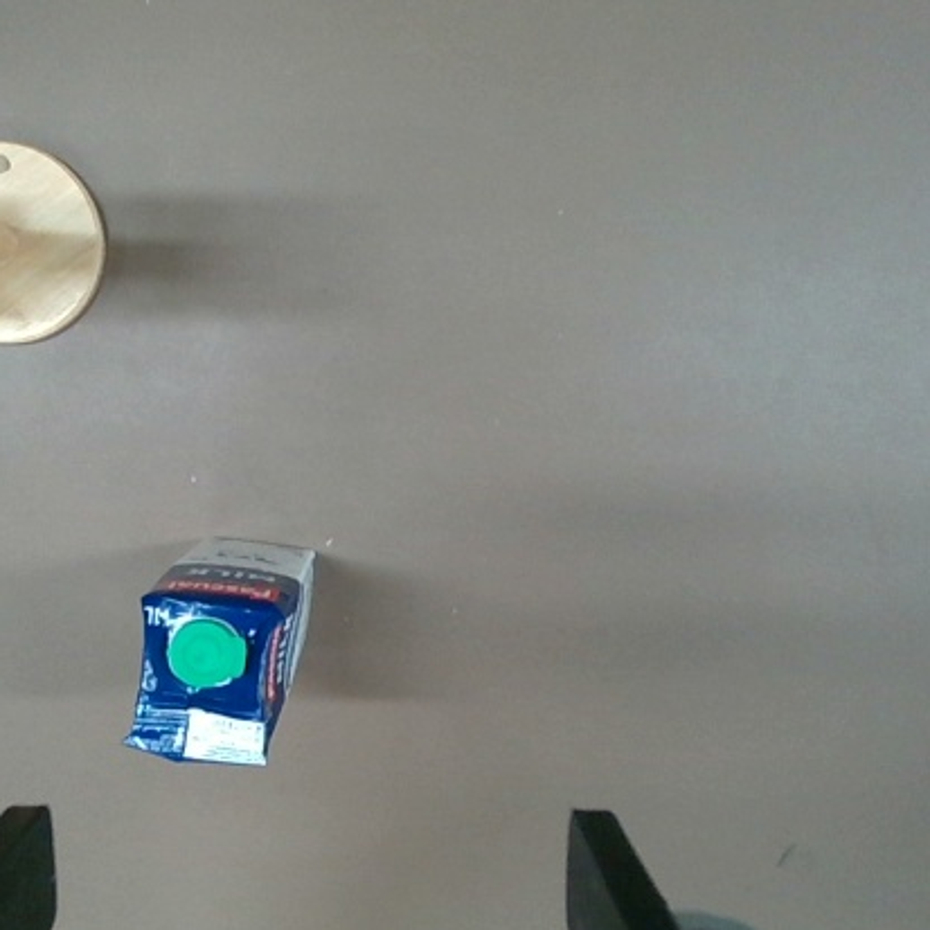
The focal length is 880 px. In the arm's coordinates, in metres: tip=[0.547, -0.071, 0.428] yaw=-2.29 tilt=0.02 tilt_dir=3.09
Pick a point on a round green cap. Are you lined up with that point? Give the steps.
Round green cap: pixel (206, 647)
Spot straight below the gripper: (343, 558)
Offset right in the image: about -0.060 m
Offset up in the image: about -0.013 m
Image right, in the arm's axes = (cos(yaw), sin(yaw)) = (cos(-2.29), sin(-2.29)) = (-0.659, -0.752)
Image up, in the arm's axes = (-sin(yaw), cos(yaw)) = (0.752, -0.659)
Move = offset right * image right + offset up * image up = -0.060 * (-0.659, -0.752) + (-0.013) * (0.752, -0.659) = (0.030, 0.054) m
Target = tip + move = (0.547, -0.071) + (0.030, 0.054) = (0.577, -0.017) m
Length of the move = sqrt(0.030^2 + 0.054^2) = 0.062 m
Lined up (within 0.02 m)? 0.062 >= 0.02, so no
